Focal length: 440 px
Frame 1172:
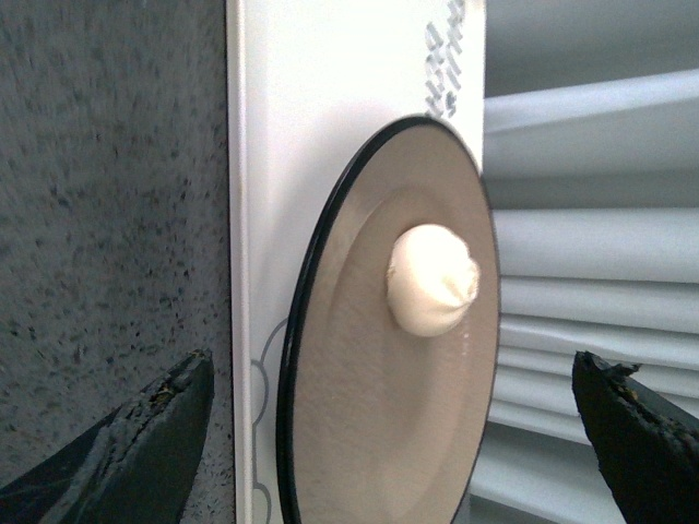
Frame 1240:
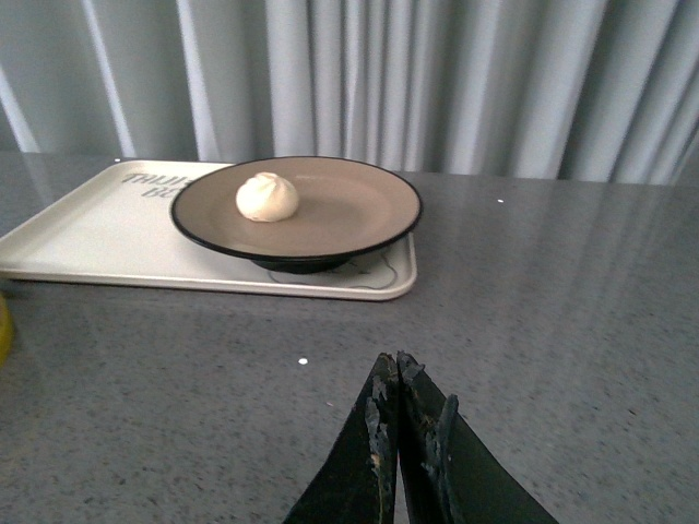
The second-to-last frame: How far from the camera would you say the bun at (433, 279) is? I'd say 211mm.
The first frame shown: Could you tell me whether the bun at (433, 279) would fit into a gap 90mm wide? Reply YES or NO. YES
